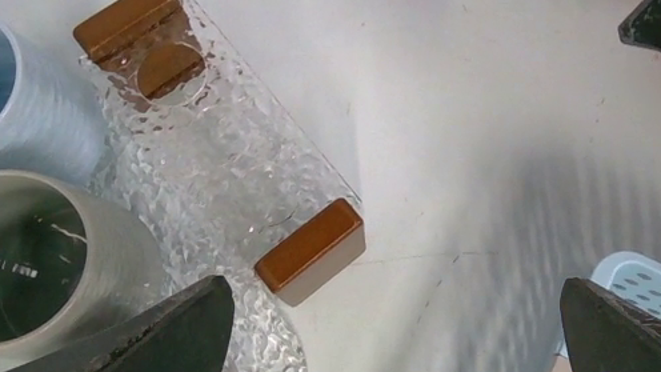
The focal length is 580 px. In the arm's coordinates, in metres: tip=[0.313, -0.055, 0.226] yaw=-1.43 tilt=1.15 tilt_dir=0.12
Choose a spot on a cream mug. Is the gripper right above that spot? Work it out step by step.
Cream mug: pixel (29, 262)
Where the gripper would land: (387, 349)
Error right in the picture ~ -0.223 m
Error up in the picture ~ 0.053 m
Picture right, in the arm's axes = (cos(yaw), sin(yaw)) = (cos(-1.43), sin(-1.43)) = (0.140, -0.990)
Picture up, in the arm's axes = (-sin(yaw), cos(yaw)) = (0.990, 0.140)
Move = error right * picture right + error up * picture up = -0.223 * (0.140, -0.990) + 0.053 * (0.990, 0.140) = (0.021, 0.228) m
Target = tip + move = (0.313, -0.055) + (0.021, 0.228) = (0.334, 0.173) m
Distance to move = sqrt(0.021**2 + 0.228**2) = 0.229 m
Lined up (within 0.02 m)? 0.229 >= 0.02, so no
